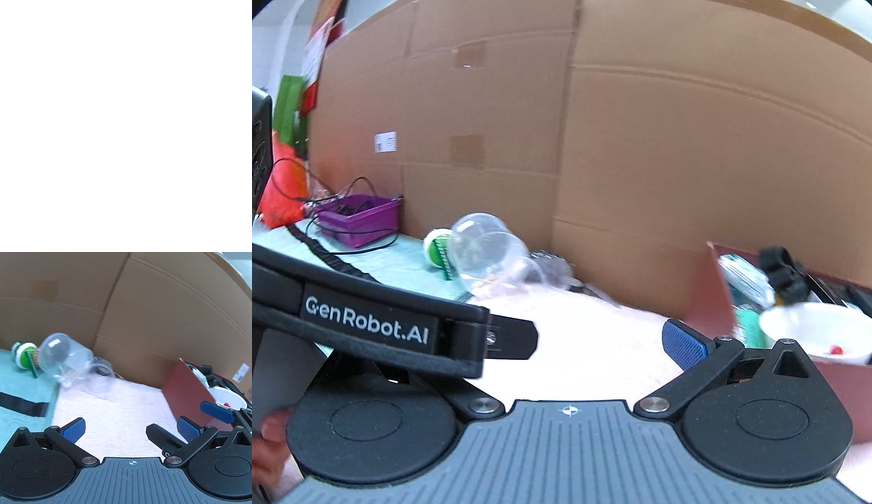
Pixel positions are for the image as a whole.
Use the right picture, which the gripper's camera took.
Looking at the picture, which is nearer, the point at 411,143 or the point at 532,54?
the point at 532,54

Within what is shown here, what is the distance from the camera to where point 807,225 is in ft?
0.956

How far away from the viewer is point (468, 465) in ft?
0.127

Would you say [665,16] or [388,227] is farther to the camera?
[388,227]

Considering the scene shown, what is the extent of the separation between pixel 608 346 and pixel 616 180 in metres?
0.212

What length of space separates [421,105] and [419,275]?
31.3 centimetres

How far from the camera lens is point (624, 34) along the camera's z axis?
11.89 inches

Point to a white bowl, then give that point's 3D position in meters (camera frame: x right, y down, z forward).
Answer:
[814, 326], at (0.238, 0.072, 0.201)

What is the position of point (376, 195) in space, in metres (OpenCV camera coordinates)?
(-0.432, -0.129, 0.543)

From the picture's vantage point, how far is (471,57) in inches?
15.11

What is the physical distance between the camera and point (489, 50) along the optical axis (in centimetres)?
37.1

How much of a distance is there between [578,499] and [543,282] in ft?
1.235

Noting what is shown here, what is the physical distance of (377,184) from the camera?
21.02 inches

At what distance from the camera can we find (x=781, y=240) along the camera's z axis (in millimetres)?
313

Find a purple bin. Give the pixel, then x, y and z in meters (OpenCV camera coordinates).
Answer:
[360, 217], at (-0.382, -0.064, 0.434)

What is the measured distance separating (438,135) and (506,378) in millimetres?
417

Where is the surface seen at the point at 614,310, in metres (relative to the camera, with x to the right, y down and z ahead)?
(0.057, 0.074, 0.360)

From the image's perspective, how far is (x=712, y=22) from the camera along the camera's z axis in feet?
0.829

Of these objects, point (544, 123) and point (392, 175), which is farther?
point (392, 175)
